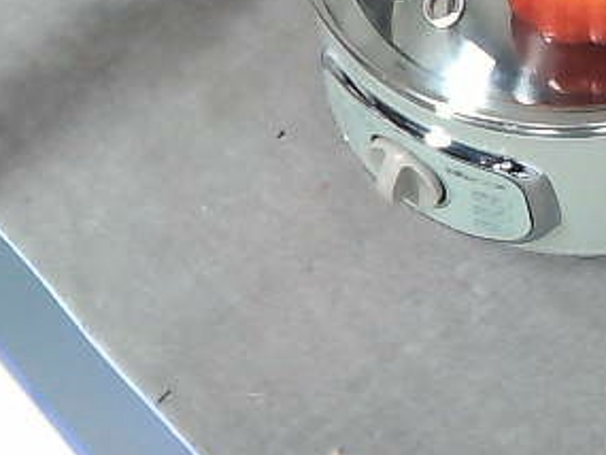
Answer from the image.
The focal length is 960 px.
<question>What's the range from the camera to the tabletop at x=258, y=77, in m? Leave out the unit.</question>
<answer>0.553</answer>
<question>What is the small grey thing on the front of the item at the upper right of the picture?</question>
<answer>A control knob</answer>
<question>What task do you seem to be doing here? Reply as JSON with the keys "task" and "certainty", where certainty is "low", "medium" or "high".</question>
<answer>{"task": "possibly approaching or operating a pale green appliance with a control knob", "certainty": "low"}</answer>
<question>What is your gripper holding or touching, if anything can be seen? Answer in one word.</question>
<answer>Nothing</answer>
